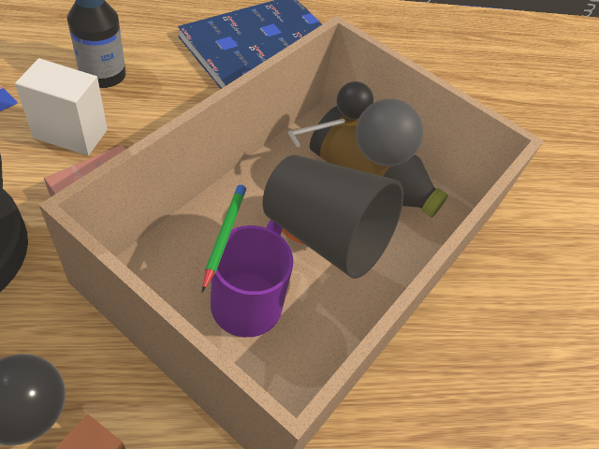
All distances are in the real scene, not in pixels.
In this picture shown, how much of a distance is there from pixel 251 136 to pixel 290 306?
0.197 meters

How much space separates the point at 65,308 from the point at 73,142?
0.191 metres

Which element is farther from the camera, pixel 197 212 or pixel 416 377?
pixel 197 212

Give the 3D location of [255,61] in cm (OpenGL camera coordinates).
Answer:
(-5.7, 20.9, -72.3)

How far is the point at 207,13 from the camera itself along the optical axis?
794 mm

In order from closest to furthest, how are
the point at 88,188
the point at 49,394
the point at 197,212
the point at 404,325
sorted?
the point at 49,394 < the point at 88,188 < the point at 404,325 < the point at 197,212

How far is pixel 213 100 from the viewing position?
20.58 inches

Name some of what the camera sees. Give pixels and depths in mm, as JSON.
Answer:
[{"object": "ball", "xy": [28, 398], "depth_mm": 404}, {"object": "hex key", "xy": [313, 128], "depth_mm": 599}]

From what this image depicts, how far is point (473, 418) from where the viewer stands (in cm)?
50.5

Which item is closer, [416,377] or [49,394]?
[49,394]

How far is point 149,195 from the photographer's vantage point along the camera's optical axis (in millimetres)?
528

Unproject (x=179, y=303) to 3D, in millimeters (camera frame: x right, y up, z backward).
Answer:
(-112, -74, -527)

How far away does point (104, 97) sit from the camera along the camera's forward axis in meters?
0.672

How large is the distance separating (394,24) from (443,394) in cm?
55.9

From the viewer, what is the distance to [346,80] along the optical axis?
0.663m

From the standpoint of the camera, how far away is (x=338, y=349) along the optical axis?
0.522 meters

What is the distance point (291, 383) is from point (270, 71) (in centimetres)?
30.3

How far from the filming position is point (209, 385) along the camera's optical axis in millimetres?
418
